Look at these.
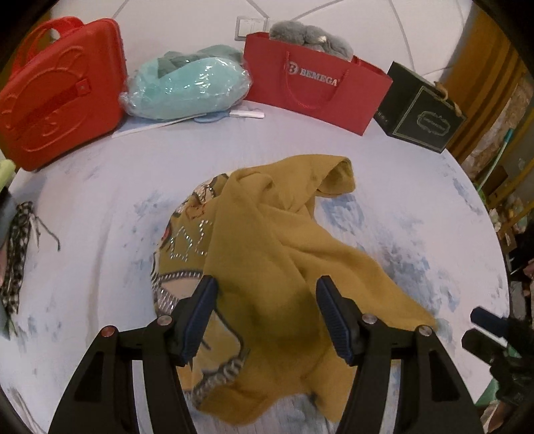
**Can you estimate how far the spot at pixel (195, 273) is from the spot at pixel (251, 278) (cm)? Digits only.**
4.2

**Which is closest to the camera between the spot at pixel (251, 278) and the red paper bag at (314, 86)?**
spot at pixel (251, 278)

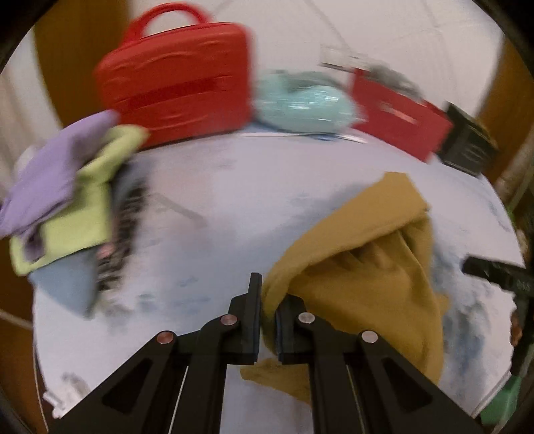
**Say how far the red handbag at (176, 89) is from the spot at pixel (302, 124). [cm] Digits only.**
25.2

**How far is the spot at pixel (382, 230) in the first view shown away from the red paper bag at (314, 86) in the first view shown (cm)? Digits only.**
27.4

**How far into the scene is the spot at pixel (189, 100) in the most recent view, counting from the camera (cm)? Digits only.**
30.1

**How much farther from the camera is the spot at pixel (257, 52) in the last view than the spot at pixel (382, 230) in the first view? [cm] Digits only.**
21.7

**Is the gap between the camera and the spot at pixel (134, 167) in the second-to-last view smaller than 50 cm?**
yes

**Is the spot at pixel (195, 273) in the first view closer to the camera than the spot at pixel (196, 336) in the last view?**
no

